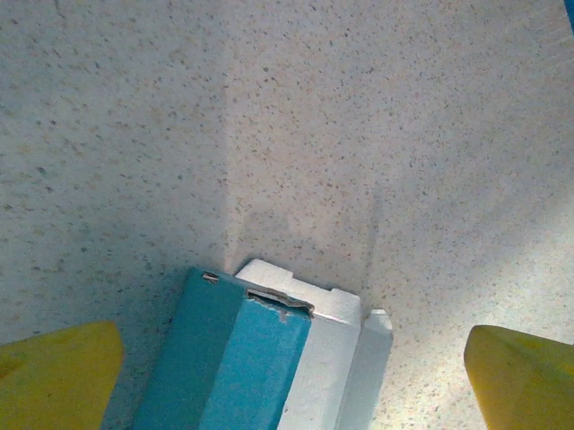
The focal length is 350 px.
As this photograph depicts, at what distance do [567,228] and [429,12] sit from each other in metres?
0.34

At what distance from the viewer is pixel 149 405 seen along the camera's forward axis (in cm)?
19.8

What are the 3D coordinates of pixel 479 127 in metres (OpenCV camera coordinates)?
(0.217, -0.098, 0.391)

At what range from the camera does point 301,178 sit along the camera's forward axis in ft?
0.93

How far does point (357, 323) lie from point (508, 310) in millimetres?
216

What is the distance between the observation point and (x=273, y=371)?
0.12 m

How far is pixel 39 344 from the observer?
76mm

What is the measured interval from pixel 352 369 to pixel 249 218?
0.15m

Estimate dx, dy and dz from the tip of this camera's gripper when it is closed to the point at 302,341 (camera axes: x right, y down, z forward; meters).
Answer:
(0.004, 0.011, 0.031)

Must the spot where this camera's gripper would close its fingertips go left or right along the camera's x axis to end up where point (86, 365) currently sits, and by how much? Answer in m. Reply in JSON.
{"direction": "left", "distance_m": 0.048}

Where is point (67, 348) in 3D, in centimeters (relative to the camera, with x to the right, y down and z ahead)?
(-4.7, 2.9, 7.4)

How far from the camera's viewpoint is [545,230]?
44.0cm

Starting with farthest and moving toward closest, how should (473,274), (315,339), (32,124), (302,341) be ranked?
(473,274) > (315,339) > (32,124) > (302,341)

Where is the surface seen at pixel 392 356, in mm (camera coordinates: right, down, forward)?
(96, 129, 315)

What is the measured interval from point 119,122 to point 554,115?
0.53m

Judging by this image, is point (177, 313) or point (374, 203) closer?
point (177, 313)

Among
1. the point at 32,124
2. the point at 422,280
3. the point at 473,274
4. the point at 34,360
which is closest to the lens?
the point at 34,360

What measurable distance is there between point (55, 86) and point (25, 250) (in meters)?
0.10

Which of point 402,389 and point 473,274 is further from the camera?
point 473,274

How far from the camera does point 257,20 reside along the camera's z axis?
0.27m

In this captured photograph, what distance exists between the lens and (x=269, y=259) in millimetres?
266

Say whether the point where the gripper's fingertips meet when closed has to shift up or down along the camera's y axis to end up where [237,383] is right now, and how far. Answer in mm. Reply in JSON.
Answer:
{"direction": "down", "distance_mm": 22}

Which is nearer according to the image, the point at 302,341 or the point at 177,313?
the point at 302,341

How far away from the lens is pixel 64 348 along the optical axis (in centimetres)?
7.4

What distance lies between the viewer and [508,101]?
16.51 inches

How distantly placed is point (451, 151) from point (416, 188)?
0.222 ft

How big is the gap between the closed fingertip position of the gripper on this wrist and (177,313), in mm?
151
